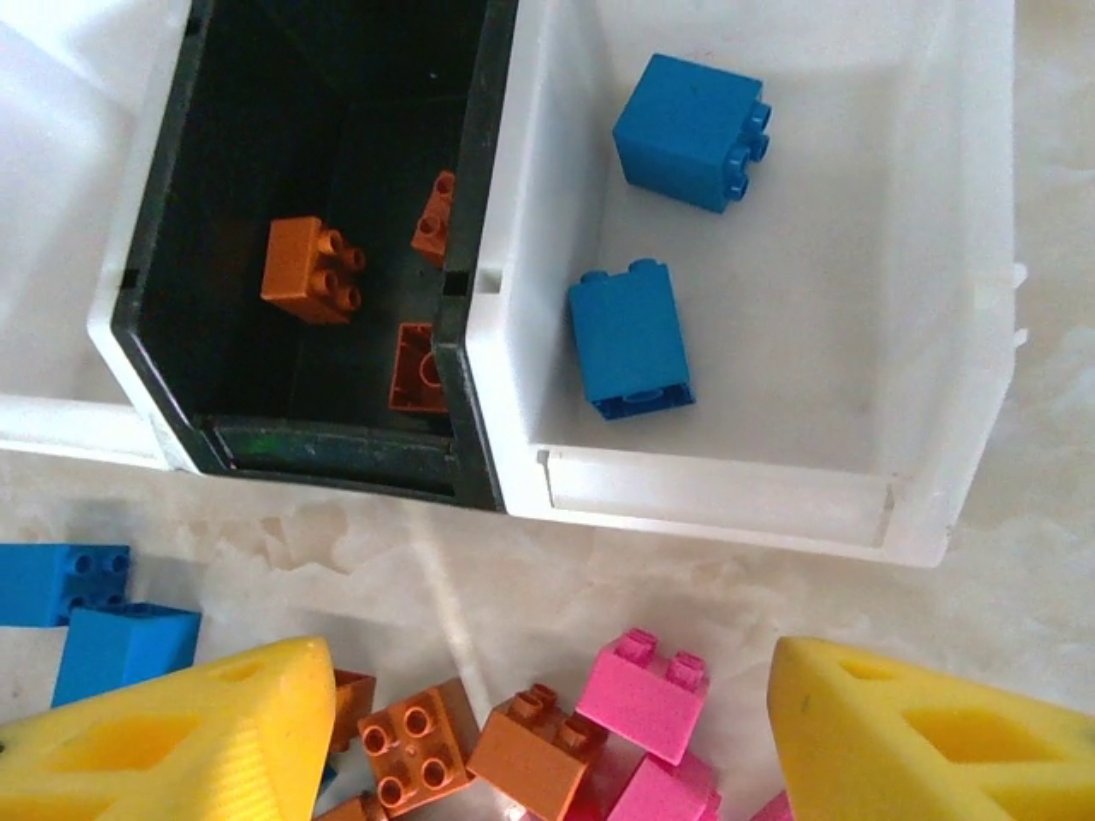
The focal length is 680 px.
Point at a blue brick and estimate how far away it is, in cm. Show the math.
Position in the image: (690, 135)
Edge pixels: (625, 109), (763, 155)
Size in the image = sqrt((763 - 625)^2 + (155 - 109)^2) = 145 px
True size: about 4.9 cm
Distance = focal length * true size / size in the image = 680 * 4.9 / 145 = 23.0 cm
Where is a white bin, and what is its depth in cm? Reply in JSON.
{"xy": [846, 300], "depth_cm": 22.0}
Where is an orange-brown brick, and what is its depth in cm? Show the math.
Position in the image: (538, 751)
Edge pixels: (489, 715), (582, 780)
Size in the image = sqrt((582 - 489)^2 + (780 - 715)^2) = 113 px
True size: about 3.2 cm
Distance = focal length * true size / size in the image = 680 * 3.2 / 113 = 19.3 cm
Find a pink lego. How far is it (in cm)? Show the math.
Position in the image: (644, 696)
Edge pixels: (595, 665), (697, 716)
Size in the image = sqrt((697 - 595)^2 + (716 - 665)^2) = 114 px
True size: about 3.1 cm
Distance = focal length * true size / size in the image = 680 * 3.1 / 114 = 18.5 cm
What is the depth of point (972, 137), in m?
0.146
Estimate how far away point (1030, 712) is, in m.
0.069
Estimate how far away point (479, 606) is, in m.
0.237
